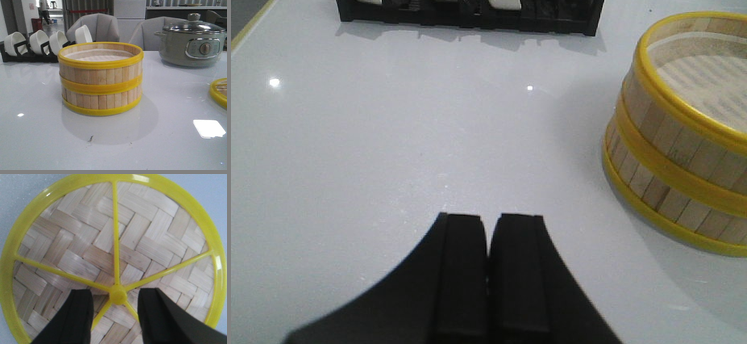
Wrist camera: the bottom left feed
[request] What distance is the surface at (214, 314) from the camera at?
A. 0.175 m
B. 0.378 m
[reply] A. 0.175 m
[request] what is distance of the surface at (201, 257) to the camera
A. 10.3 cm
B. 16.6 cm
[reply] B. 16.6 cm
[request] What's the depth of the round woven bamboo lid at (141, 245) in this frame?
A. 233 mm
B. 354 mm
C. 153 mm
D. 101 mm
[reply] C. 153 mm
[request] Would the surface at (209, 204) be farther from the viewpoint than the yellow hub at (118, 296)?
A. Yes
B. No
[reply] A. Yes
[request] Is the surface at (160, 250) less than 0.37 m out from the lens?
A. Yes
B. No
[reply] A. Yes
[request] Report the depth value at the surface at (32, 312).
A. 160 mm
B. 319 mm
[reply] A. 160 mm
